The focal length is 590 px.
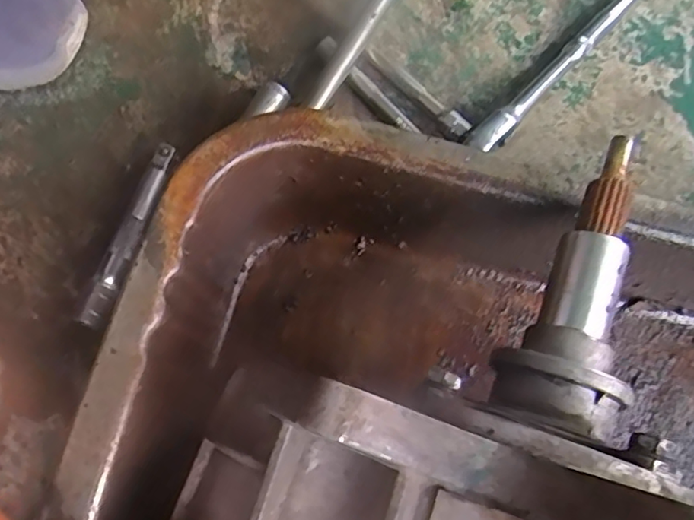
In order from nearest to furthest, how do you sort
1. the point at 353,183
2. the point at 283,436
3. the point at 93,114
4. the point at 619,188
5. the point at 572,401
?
the point at 283,436
the point at 572,401
the point at 619,188
the point at 353,183
the point at 93,114

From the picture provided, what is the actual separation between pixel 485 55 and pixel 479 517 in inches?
13.27

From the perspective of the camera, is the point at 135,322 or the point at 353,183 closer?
the point at 135,322

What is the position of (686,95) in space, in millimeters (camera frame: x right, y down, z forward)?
(232, -113, 425)

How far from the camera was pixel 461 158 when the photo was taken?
0.288m

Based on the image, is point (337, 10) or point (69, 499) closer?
point (69, 499)

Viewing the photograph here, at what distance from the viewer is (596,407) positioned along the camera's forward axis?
0.223 meters

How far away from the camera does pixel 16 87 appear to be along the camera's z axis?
40.2 cm

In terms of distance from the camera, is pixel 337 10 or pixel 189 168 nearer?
pixel 189 168

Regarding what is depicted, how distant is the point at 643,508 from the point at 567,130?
310mm

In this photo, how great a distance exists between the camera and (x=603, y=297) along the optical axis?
9.53 inches

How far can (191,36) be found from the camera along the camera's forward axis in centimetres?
42.2

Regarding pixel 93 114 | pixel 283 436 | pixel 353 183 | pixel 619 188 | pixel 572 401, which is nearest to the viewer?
pixel 283 436

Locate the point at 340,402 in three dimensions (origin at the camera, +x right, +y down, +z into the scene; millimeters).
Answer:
(-2, 43, 180)

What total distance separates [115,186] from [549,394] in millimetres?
298

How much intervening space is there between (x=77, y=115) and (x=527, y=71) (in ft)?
1.025

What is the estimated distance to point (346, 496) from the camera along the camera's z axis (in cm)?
20.3

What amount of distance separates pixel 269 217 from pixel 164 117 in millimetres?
130

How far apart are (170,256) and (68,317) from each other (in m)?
0.137

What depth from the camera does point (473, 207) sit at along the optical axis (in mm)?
299

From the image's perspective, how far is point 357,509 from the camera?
0.199m

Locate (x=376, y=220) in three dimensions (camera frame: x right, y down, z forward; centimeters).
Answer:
(1.7, -2.3, 34.6)

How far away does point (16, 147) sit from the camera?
1.278ft
